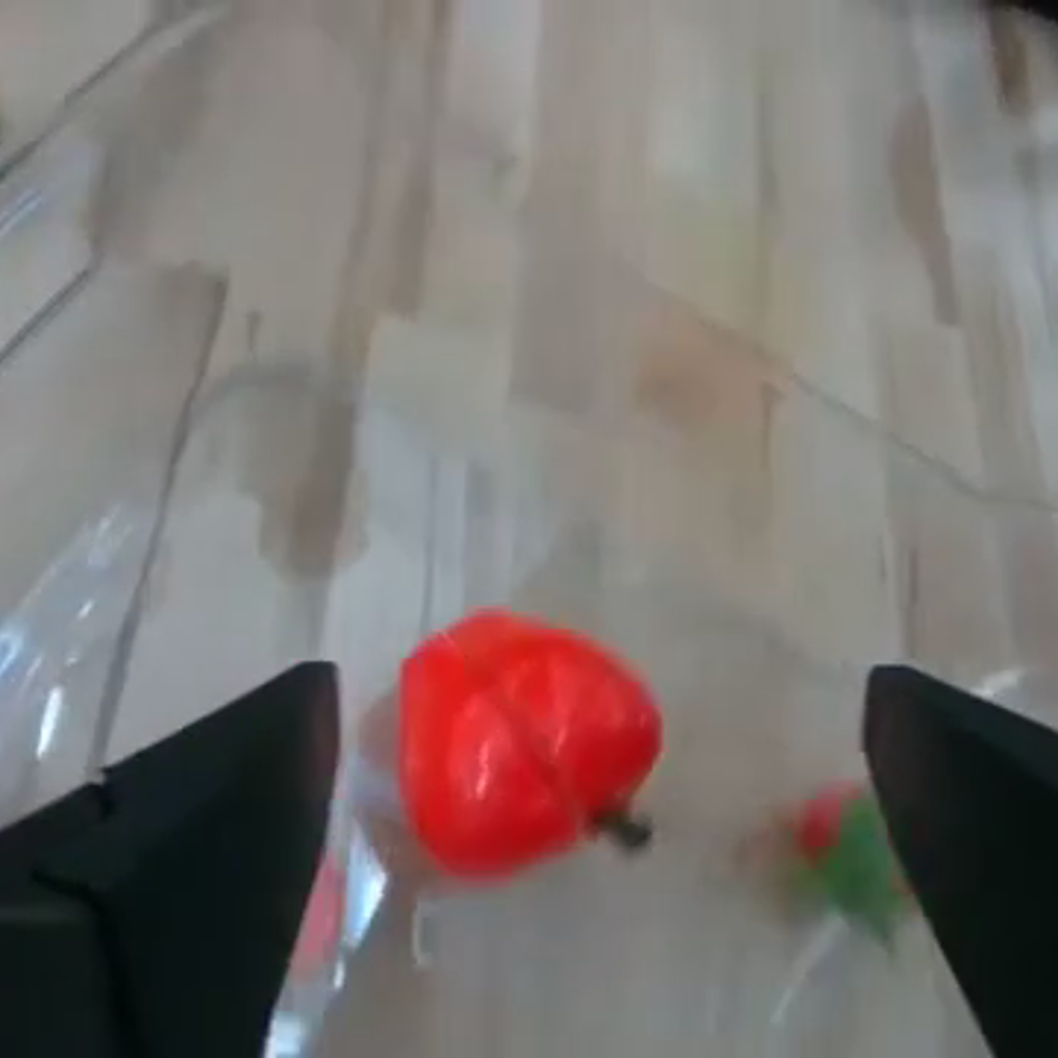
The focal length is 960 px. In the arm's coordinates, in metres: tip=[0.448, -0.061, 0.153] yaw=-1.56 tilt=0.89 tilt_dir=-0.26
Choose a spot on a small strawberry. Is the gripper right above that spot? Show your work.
Small strawberry: pixel (839, 847)
Spot straight below the gripper: (425, 853)
Offset right in the picture ≈ 0.112 m
Offset up in the picture ≈ 0.012 m
Picture right, in the arm's axes = (cos(yaw), sin(yaw)) = (cos(-1.56), sin(-1.56)) = (0.011, -1.000)
Picture up, in the arm's axes = (-sin(yaw), cos(yaw)) = (1.000, 0.011)
Move = offset right * picture right + offset up * picture up = 0.112 * (0.011, -1.000) + 0.012 * (1.000, 0.011) = (0.013, -0.112) m
New position = tip + move = (0.448, -0.061) + (0.013, -0.112) = (0.461, -0.173) m
Distance to move = sqrt(0.013^2 + (-0.112)^2) = 0.113 m
Lined up (within 0.02 m)? 0.113 >= 0.02, so no
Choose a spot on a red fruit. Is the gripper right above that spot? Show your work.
Red fruit: pixel (518, 745)
Spot straight below the gripper: (425, 853)
Offset right in the picture ≈ 0.016 m
Offset up in the picture ≈ 0.021 m
Picture right, in the arm's axes = (cos(yaw), sin(yaw)) = (cos(-1.56), sin(-1.56)) = (0.011, -1.000)
Picture up, in the arm's axes = (-sin(yaw), cos(yaw)) = (1.000, 0.011)
Move = offset right * picture right + offset up * picture up = 0.016 * (0.011, -1.000) + 0.021 * (1.000, 0.011) = (0.021, -0.016) m
New position = tip + move = (0.448, -0.061) + (0.021, -0.016) = (0.469, -0.077) m
Distance to move = sqrt(0.021^2 + (-0.016)^2) = 0.026 m
Lined up (within 0.02 m)? 0.026 >= 0.02, so no
